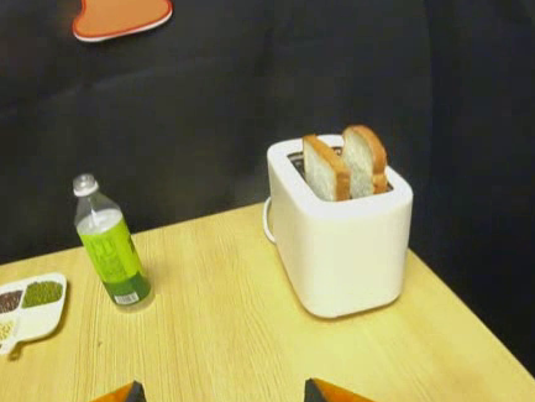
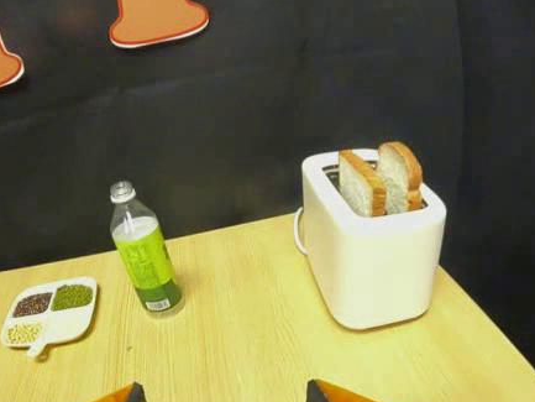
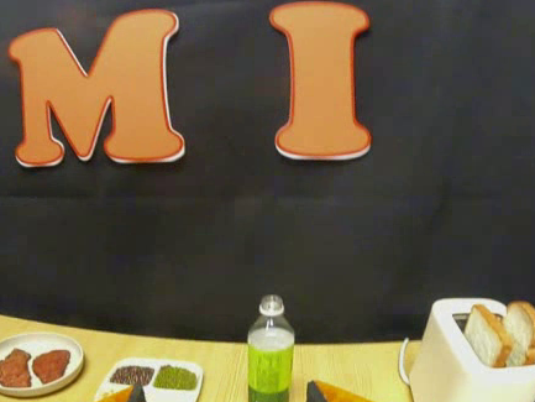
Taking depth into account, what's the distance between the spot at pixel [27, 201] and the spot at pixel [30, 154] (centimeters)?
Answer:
11.4 cm
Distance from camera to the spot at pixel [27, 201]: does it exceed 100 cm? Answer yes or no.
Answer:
no
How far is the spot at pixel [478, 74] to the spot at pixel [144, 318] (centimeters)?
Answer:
85.6 cm
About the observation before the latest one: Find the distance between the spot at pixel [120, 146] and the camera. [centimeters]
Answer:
65.5 cm
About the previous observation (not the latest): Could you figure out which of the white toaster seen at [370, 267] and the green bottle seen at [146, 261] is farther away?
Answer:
the green bottle
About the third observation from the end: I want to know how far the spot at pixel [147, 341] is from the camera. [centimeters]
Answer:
44.7 cm
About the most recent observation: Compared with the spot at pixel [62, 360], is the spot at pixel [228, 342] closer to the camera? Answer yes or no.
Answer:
no
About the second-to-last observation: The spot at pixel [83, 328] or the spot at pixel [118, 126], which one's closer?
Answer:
the spot at pixel [83, 328]
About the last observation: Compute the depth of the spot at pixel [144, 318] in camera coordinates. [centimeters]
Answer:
76.7 cm
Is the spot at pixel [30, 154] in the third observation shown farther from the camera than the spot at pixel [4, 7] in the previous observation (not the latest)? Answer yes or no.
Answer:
yes
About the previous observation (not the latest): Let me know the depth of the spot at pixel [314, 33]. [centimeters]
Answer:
63.1 cm
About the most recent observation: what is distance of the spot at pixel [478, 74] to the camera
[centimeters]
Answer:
62.8 cm
